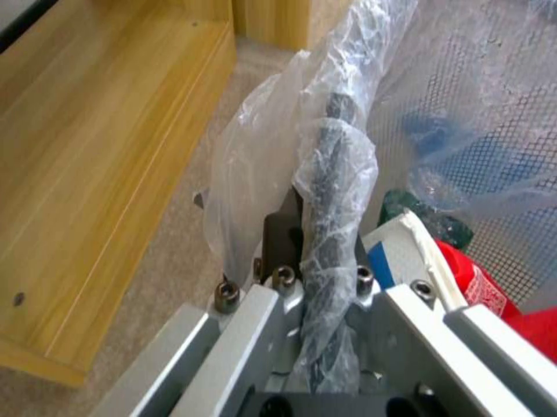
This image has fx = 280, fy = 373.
Given the surface at (79, 284) and the surface at (121, 326), return the one farther from the camera.
The surface at (121, 326).
Which sits further from the lens, the surface at (89, 215) or the surface at (496, 162)?
The surface at (89, 215).
Under 20 centimetres from the camera, the surface at (91, 288)? True or false?
False.
Find the depth of the surface at (120, 205).
40.4 centimetres.
what depth is the surface at (149, 17) at
59.2 centimetres.
